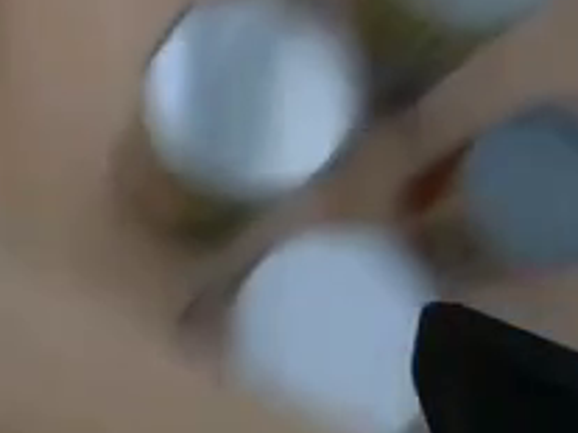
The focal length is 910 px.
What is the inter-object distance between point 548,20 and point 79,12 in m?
0.217

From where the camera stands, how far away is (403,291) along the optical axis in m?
0.296

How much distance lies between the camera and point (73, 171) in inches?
14.27

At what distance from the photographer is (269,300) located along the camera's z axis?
0.277 meters

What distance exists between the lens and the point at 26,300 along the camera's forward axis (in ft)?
0.676

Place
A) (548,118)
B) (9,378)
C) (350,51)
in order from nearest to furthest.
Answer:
(9,378)
(350,51)
(548,118)

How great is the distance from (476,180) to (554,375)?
270 mm

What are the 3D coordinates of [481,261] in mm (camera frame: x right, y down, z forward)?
(67, 16, 354)

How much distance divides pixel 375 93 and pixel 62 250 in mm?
139

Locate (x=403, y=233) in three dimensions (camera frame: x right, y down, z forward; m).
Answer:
(0.042, 0.006, 0.380)

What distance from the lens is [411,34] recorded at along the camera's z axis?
0.327 m

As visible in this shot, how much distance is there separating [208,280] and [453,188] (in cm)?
9.9

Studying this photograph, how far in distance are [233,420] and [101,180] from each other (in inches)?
6.89

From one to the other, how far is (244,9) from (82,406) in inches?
5.81

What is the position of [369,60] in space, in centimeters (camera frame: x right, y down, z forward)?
(2.7, -5.7, 34.5)

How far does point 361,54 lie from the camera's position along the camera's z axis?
34.5cm

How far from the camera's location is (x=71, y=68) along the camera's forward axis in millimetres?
373

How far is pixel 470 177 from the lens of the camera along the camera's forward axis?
0.357m

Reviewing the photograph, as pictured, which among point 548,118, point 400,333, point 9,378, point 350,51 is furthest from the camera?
point 548,118

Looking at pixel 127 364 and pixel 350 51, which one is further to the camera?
pixel 350 51

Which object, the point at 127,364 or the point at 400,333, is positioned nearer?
the point at 127,364

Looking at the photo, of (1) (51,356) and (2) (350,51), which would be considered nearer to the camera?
(1) (51,356)

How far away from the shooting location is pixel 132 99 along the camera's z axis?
378mm
